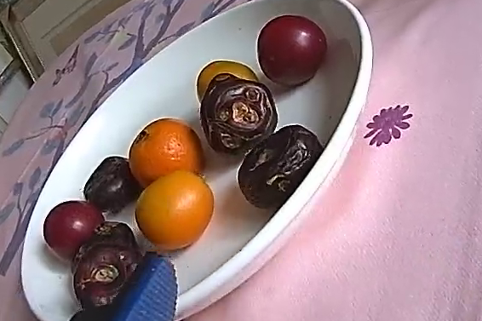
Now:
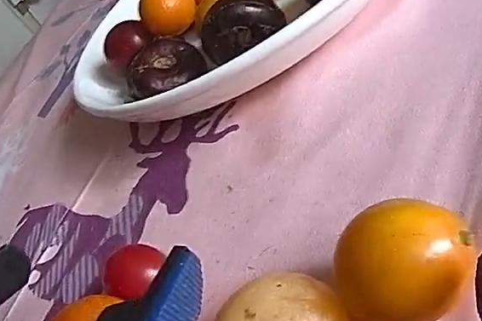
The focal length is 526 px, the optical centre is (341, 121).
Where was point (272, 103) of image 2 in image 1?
[226, 319]
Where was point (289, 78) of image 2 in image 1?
[241, 294]
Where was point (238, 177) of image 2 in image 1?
out of view
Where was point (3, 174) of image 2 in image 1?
out of view
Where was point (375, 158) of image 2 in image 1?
out of view
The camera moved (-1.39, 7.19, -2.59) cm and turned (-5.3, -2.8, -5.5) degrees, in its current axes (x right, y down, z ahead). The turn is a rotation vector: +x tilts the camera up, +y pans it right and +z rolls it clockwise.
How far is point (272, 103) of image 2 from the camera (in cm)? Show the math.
In image 1: (226, 319)
Lens distortion: too large to triangulate
Depth ≈ 25.6 cm
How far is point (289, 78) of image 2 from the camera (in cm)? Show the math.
In image 1: (241, 294)
Lens distortion: too large to triangulate
Depth ≈ 26.2 cm
